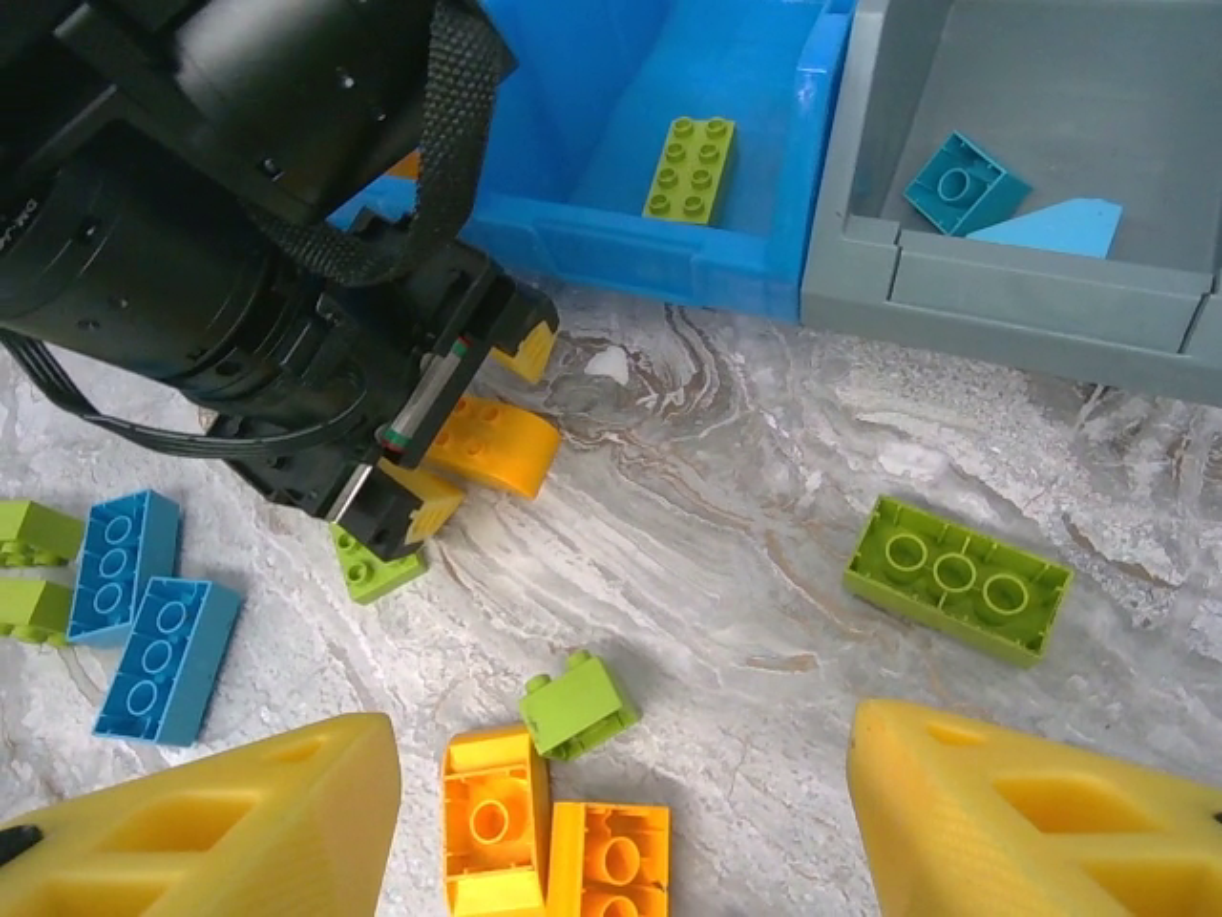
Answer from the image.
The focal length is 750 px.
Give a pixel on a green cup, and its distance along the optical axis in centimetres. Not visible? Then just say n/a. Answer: n/a
Give a pixel on a teal brick, and its distance along the optical axis in centimetres. Not visible? Then just say n/a. Answer: <967, 180>, 30.4cm
At which pixel can you see a longer green brick, and how far away, in centimetres? Not visible? Then just say n/a. Answer: <955, 575>, 24.9cm
Point to a small green brick, then give the depth in centimetres. Not visible? Then just say n/a. Answer: <583, 703>, 24.1cm
